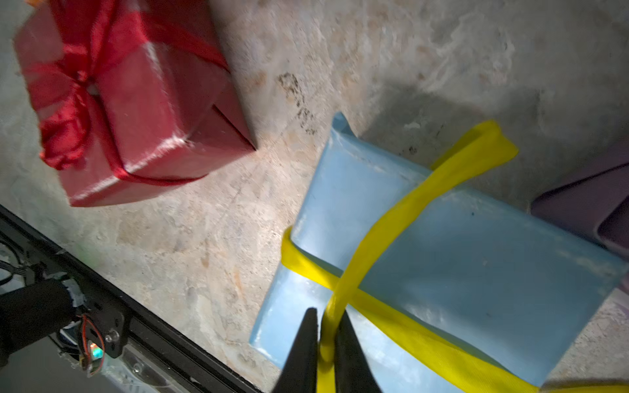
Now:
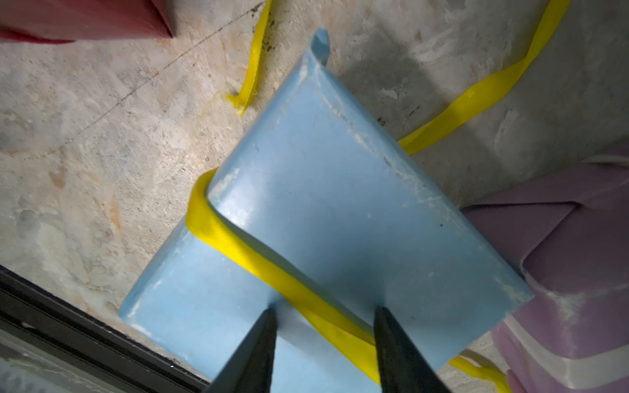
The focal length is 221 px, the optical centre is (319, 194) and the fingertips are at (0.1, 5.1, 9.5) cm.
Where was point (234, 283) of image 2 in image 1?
[318, 300]
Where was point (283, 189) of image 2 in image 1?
[336, 220]
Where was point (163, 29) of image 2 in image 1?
[251, 147]
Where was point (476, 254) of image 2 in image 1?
[524, 233]
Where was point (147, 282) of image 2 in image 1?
[264, 311]
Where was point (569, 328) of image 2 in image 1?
out of view
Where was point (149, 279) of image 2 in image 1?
[265, 309]
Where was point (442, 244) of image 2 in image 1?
[481, 230]
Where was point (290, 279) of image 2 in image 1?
[357, 290]
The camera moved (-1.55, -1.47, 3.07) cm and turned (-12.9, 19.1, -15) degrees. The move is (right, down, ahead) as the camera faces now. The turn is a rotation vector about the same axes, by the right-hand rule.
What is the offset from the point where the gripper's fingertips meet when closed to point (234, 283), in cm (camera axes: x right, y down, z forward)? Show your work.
Same point in image 1: (318, 300)
Lens distortion: small
Without the rotation = (318, 300) rotated by (12.9, -19.1, 15) degrees = (223, 236)
Shift in y = 236 - 283 = -47 px
Pixels from centre = 236 - 194 = 42 px
Depth = (focal length · move down - pixels from centre · move ahead) / shift = (221 · (-1.47) - 42 · 3.07) / (-47) = (-324.87 - 128.94) / (-47) = -453.81 / (-47) = 9.7 cm
Right of the camera ≈ -3.8 cm
Down from the camera ≈ 3.6 cm
Offset = (right, down, depth) - fingertips = (-3.8, 3.6, 9.7) - (0.1, 5.1, 9.5) = (-3.9, -1.5, 0.2) cm
Between the fingers? maybe
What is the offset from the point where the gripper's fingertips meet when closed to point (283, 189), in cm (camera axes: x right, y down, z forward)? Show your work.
Same point in image 1: (336, 220)
Lens distortion: small, but non-square pixels can throw off triangulation
Depth by eye ≈ 8.0 cm
Right of the camera = (x - centre x) · depth / focal length = (283 - 319) · 8.0 / 221 = -1.3 cm
Down from the camera = (y - centre y) · depth / focal length = (189 - 194) · 8.0 / 221 = -0.2 cm
Offset = (right, down, depth) - fingertips = (-1.3, -0.2, 8.0) - (0.1, 5.1, 9.5) = (-1.4, -5.3, -1.5) cm
Between the fingers? no
